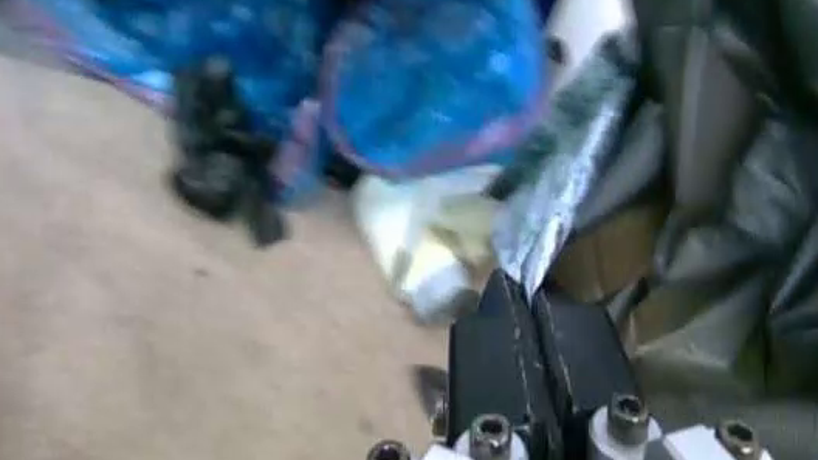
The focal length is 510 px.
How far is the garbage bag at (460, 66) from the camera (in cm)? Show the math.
Actual size ≈ 27.1 cm
Edge pixels: (324, 109), (542, 42)
Size in pixels = sqrt((542 - 324)^2 + (109 - 42)^2) = 228 px
Distance from the camera = focal length * actual size / size in pixels = 510 * 27.1 / 228 = 60.6 cm
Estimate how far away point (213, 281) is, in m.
0.471
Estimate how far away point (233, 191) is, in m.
0.522
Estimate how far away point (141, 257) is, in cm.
44.9
